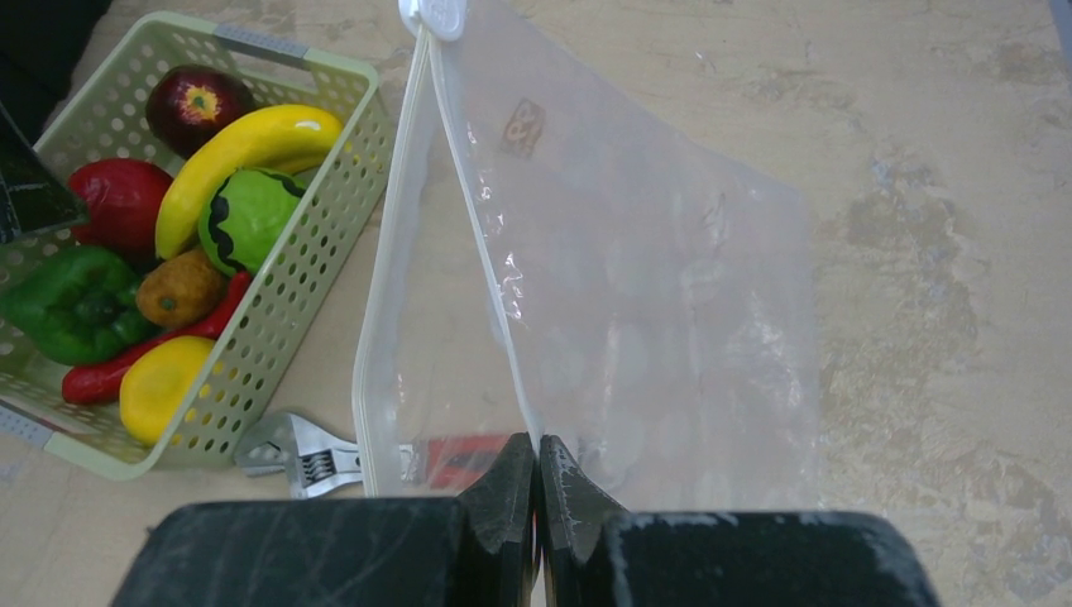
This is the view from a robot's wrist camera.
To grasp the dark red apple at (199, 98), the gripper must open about 7.1 centimeters.
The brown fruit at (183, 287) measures 5.2 centimeters across.
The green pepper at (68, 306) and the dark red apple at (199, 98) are 16.5 centimeters apart.
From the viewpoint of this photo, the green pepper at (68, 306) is 34.2 centimeters away.
